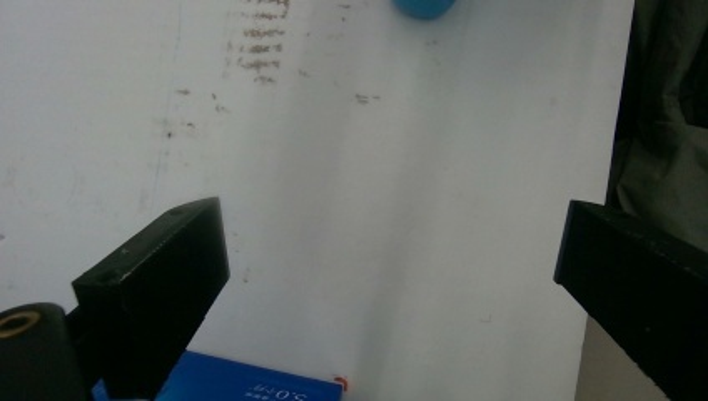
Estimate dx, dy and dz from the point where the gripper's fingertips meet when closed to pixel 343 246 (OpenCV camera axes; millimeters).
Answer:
(-17, 24, 124)

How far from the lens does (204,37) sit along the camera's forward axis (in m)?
0.251

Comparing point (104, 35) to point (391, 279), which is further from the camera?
point (104, 35)

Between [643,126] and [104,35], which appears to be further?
[643,126]

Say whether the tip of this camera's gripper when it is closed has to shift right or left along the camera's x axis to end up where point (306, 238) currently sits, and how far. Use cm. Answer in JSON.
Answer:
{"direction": "left", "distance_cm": 4.1}

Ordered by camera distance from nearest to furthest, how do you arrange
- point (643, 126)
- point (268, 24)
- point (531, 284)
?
point (531, 284) → point (268, 24) → point (643, 126)

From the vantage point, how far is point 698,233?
0.309m

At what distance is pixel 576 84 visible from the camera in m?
0.229

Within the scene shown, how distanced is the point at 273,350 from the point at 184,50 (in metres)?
0.214

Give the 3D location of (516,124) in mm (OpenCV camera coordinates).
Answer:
(105, -48, 231)

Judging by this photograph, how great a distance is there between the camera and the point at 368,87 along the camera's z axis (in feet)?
0.787

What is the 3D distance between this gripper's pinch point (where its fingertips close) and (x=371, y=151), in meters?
0.131

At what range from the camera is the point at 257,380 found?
0.721 feet

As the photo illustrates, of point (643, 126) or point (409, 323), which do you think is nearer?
point (409, 323)

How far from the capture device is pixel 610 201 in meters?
0.346

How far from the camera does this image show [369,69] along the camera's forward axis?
240mm

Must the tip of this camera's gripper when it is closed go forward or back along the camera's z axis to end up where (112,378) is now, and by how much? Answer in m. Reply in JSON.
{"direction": "back", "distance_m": 0.050}

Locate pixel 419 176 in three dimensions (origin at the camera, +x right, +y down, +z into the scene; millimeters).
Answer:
(44, -15, 235)

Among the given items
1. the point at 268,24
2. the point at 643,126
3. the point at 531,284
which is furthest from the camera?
the point at 643,126

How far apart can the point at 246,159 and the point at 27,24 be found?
0.642 ft

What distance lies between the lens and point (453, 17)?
23.7 centimetres

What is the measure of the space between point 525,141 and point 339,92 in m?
0.124

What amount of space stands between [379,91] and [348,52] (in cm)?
3.4

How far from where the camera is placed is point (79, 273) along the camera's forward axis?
25.3cm

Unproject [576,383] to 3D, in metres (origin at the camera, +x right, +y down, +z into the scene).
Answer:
(0.141, 0.115, 0.225)

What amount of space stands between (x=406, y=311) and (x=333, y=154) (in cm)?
11.2

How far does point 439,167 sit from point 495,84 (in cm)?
6.5
